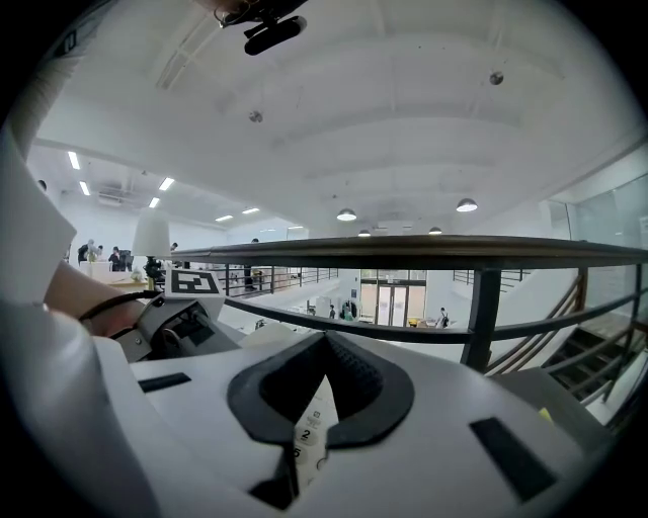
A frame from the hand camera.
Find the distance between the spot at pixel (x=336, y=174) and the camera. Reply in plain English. The distance between the camera and the spot at pixel (x=336, y=174) comes out to 400 cm.
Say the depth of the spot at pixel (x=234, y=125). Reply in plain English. The distance between the camera and the spot at pixel (x=234, y=125) comes out to 210 cm.
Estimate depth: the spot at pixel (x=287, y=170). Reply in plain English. The spot at pixel (x=287, y=170) lies at roughly 363 cm from the camera.
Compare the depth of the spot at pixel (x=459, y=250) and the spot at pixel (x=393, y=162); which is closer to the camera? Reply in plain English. For the spot at pixel (x=459, y=250) versus the spot at pixel (x=393, y=162), closer to the camera is the spot at pixel (x=459, y=250).
